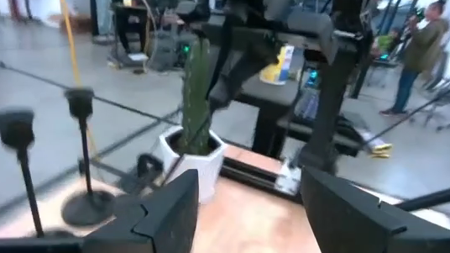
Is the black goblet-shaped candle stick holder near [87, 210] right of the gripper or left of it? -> The black goblet-shaped candle stick holder near [87, 210]? left.
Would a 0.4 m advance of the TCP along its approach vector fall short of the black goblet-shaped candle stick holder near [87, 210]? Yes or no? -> No
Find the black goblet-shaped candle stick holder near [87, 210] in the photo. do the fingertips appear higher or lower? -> In the photo, the fingertips appear higher than the black goblet-shaped candle stick holder near [87, 210].
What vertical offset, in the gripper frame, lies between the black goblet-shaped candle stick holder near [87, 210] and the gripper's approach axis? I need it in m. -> Moving 0.162 m down aligns it.
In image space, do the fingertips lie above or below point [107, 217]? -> The fingertips appear above point [107, 217] in the photo.
